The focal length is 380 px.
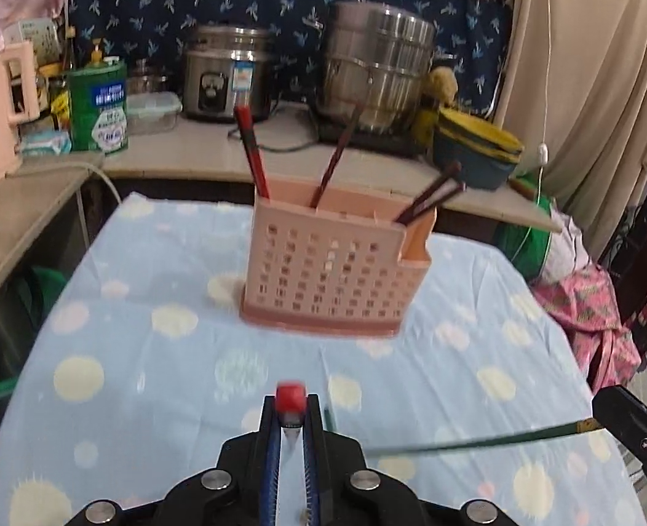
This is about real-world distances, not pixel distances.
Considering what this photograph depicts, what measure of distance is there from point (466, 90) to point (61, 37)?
4.400 feet

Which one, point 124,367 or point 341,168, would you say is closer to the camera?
point 124,367

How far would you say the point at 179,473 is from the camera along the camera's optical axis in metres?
0.25

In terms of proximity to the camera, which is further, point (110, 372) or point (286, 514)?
point (110, 372)

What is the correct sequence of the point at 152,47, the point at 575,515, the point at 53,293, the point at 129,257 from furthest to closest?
the point at 152,47 → the point at 53,293 → the point at 129,257 → the point at 575,515

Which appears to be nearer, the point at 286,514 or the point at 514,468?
the point at 286,514

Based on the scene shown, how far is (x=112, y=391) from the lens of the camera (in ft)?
0.94

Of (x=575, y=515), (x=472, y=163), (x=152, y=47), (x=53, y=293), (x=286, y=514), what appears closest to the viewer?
(x=286, y=514)

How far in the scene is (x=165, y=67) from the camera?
1.06m

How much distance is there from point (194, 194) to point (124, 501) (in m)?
0.59

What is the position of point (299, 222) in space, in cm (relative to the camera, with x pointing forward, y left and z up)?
(33.2, 2.0, 3.6)

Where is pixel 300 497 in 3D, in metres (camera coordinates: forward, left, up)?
(0.257, 0.015, -0.183)

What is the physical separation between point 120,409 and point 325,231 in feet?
0.80

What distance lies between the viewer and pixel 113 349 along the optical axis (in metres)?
0.32

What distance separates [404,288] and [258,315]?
0.16 meters

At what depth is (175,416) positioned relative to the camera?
288 mm

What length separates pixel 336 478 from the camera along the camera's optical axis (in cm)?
7.9

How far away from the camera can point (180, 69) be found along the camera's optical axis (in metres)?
1.06

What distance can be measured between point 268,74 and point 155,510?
39.91 inches

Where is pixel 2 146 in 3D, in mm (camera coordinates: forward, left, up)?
(475, 565, 236)

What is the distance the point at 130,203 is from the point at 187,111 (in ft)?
1.54

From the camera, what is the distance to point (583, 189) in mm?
1203

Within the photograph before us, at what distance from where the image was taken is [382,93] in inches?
32.63
